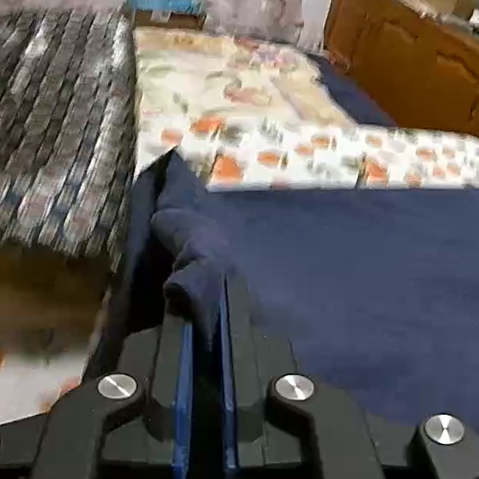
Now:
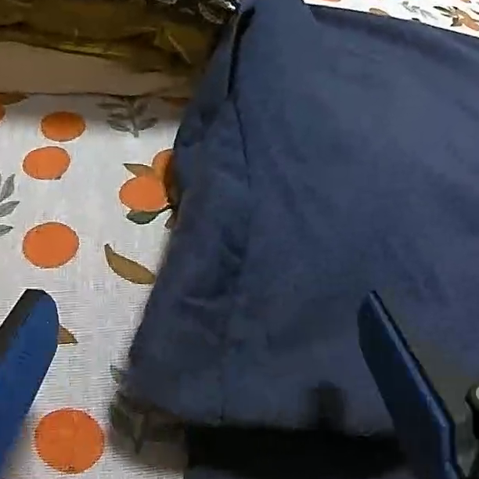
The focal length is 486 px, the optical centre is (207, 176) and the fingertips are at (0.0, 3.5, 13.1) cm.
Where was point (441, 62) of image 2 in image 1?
[349, 224]
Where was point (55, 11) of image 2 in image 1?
out of view
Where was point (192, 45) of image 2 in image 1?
[86, 289]
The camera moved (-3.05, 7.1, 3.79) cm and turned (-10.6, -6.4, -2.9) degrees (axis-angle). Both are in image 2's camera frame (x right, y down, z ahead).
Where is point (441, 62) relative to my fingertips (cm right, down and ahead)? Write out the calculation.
In image 1: (349, 224)
Lens distortion: too large to triangulate
Depth by eye: about 30.2 cm
Right of the camera: about 16.2 cm
Down from the camera: about -7.9 cm
Offset = (right, down, depth) - fingertips = (16.2, -7.9, 30.2) - (0.0, 3.5, 13.1) = (16.2, -11.4, 17.1) cm
Between the fingers? no
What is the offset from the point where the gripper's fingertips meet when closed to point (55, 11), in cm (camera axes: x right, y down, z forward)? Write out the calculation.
In image 1: out of view, so can't triangulate
Depth by eye: about 20.7 cm
Right of the camera: about -7.0 cm
Down from the camera: about -7.6 cm
Offset = (right, down, depth) - fingertips = (-7.0, -7.6, 20.7) - (0.0, 3.5, 13.1) = (-7.0, -11.1, 7.6) cm
Between the fingers? no
